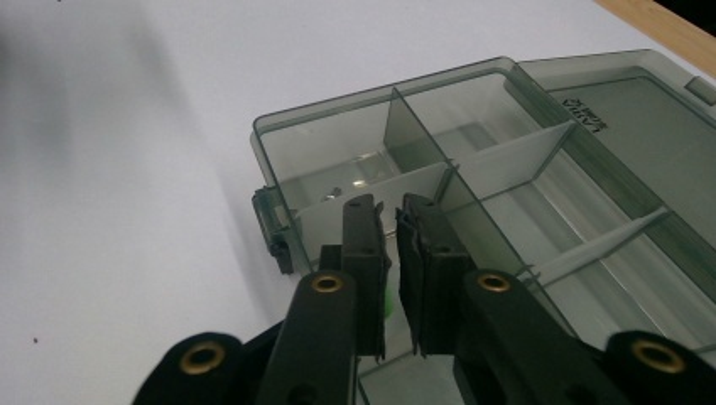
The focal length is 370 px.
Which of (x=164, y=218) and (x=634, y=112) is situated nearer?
(x=164, y=218)

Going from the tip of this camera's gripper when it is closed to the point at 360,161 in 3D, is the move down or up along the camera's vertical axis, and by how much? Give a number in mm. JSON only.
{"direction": "up", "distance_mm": 28}

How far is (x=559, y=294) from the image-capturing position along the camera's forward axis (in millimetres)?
158

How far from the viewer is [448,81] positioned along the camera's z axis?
17.6 cm

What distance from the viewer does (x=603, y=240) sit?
124 millimetres

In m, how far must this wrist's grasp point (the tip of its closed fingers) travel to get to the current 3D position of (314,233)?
0.031

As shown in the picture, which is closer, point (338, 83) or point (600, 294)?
point (600, 294)

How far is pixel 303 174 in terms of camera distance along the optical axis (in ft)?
0.601

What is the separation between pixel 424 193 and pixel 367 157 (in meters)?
0.054

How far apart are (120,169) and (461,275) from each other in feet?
0.582

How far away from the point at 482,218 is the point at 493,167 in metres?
0.038

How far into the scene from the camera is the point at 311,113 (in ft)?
0.508

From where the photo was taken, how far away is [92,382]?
0.129 m

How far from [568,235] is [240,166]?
6.45 inches

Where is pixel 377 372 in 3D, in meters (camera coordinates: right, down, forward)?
(0.007, 0.063, 0.136)

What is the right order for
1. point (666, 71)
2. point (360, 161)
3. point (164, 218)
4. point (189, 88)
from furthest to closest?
point (666, 71) > point (189, 88) > point (360, 161) > point (164, 218)

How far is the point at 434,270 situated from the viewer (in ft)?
0.241

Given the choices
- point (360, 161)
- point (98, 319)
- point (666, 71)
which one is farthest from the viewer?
point (666, 71)

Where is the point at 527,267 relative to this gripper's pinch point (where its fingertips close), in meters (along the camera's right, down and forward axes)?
(0.046, 0.014, 0.005)

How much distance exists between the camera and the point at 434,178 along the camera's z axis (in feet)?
0.464

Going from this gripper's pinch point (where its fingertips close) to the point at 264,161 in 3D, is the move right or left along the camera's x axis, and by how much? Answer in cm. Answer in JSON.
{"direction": "left", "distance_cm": 4.3}

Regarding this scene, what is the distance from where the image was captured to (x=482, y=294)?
0.065m

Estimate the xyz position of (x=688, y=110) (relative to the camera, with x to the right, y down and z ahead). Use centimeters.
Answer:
(20.3, -5.7, 22.4)

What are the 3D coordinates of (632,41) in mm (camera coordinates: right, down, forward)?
(206, -121, 272)

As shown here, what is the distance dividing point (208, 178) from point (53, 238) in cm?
6.9

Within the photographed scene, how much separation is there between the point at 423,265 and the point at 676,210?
0.184 m
